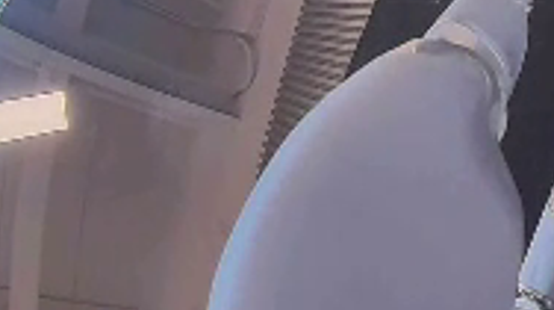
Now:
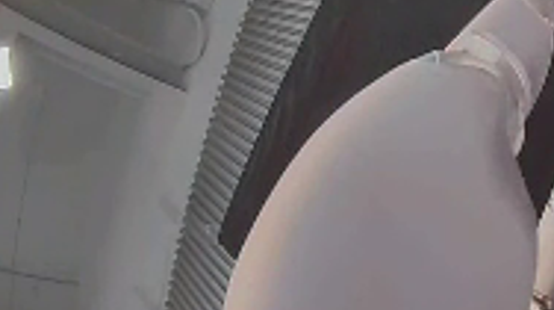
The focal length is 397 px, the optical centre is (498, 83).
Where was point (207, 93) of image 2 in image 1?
[260, 117]
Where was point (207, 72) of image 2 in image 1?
[259, 97]
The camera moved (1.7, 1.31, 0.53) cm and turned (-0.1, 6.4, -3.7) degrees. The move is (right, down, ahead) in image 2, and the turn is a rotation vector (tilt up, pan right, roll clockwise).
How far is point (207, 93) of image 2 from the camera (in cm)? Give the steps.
Same point in image 1: (260, 117)
Lens distortion: too large to triangulate
Depth ~ 138.0 cm
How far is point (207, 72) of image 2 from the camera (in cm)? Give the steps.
Same point in image 1: (259, 97)
Lens distortion: too large to triangulate
Depth ~ 139.8 cm
